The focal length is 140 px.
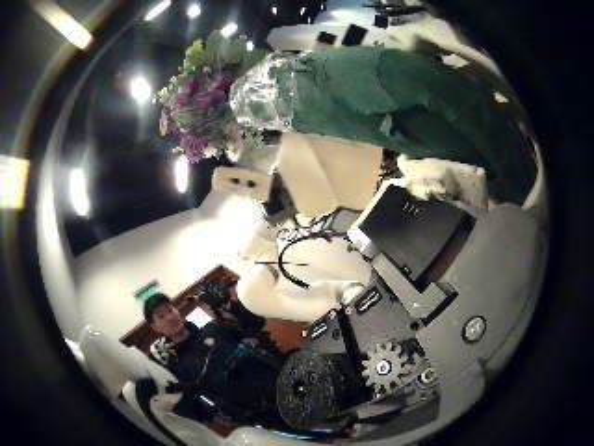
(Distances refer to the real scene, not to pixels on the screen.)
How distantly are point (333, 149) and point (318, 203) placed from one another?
0.057 meters

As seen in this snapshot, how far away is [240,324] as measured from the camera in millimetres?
514

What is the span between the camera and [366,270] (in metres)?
1.955

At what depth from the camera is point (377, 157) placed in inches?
4.71

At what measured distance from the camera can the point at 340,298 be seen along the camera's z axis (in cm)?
35.8

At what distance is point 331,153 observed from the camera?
0.411 ft

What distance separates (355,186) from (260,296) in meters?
0.349

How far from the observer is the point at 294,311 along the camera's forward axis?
1.100ft

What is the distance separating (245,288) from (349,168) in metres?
0.371

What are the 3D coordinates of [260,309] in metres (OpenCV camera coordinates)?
(-0.086, 0.242, 0.334)

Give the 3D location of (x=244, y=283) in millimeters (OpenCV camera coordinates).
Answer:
(-135, 177, 359)

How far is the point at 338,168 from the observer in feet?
0.421

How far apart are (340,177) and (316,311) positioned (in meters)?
0.354

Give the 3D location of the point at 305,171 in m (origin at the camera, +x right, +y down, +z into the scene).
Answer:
(0.012, -0.047, 0.136)

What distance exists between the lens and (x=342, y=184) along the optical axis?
135mm

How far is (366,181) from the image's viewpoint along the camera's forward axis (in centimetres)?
12.8

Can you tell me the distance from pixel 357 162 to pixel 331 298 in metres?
0.364
